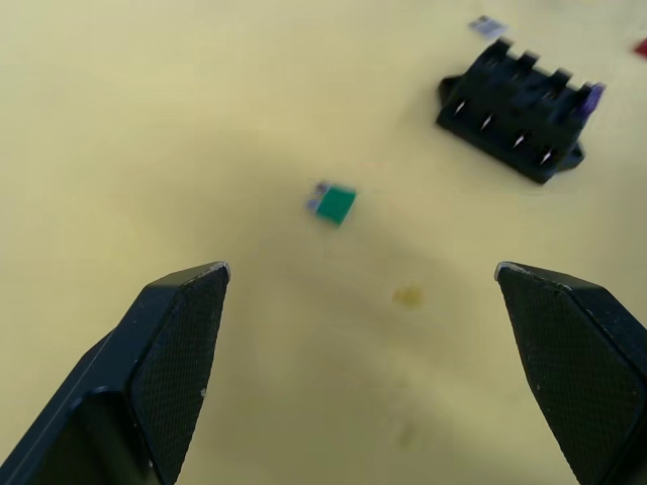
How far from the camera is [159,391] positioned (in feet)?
0.21

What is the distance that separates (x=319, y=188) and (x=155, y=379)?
0.12m

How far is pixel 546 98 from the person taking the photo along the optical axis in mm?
189

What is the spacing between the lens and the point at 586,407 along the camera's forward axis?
2.67 inches

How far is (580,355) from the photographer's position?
70 mm

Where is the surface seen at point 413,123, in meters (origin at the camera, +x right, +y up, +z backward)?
(0.049, 0.061, -0.207)

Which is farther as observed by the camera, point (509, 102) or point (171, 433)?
point (509, 102)

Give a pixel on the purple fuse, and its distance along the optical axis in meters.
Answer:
(592,97), 0.185 meters

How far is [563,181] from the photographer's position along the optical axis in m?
0.20

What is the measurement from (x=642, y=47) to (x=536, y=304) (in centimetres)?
28.2

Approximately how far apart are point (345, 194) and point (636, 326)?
11.8cm

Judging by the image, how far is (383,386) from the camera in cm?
13.4

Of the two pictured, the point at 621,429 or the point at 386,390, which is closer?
the point at 621,429

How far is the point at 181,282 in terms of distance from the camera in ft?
0.25

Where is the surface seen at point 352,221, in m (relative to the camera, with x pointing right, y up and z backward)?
(0.013, 0.008, -0.166)

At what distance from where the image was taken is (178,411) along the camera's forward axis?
71 mm

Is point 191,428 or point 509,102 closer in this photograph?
point 191,428
